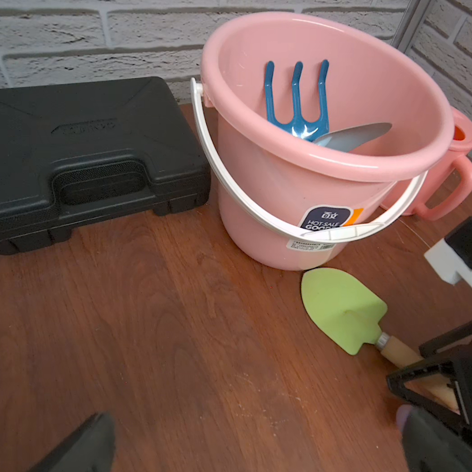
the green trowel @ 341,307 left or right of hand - Right.
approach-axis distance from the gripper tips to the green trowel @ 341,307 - 0.219 m.
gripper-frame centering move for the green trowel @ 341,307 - Right: 0.093 m; down: 0.126 m.
